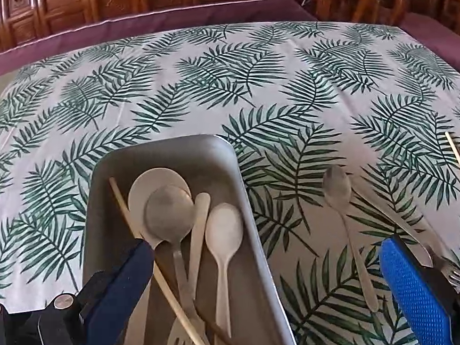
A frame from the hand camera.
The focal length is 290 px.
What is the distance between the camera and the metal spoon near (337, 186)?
Looks like 26.9 centimetres.
